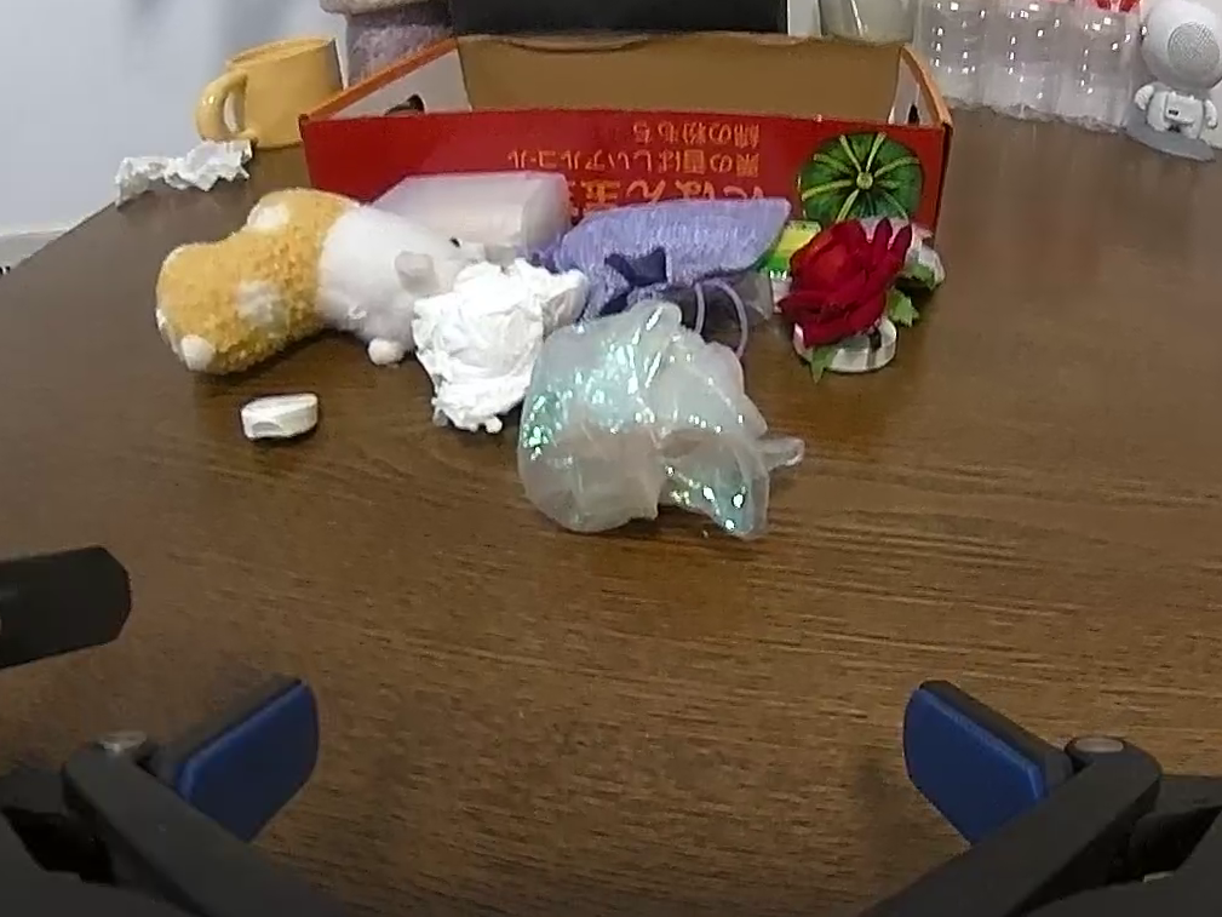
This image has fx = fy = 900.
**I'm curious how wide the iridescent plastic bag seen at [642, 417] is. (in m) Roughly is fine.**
0.07 m or so.

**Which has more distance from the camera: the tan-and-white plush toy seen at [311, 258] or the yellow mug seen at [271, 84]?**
The farther one is the yellow mug.

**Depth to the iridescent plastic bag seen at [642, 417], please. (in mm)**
About 234 mm.

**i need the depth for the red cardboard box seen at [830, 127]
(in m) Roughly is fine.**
Looks like 0.38 m.

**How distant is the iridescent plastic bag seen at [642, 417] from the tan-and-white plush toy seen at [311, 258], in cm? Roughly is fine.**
Roughly 19 cm.

